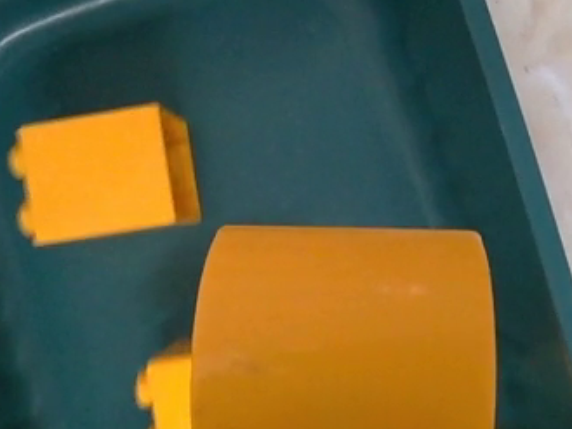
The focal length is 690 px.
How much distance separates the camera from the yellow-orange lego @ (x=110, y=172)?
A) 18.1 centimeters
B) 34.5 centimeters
A
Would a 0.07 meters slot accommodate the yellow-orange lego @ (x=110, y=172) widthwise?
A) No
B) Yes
B
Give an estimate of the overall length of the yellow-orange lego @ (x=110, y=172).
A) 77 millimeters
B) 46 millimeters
B
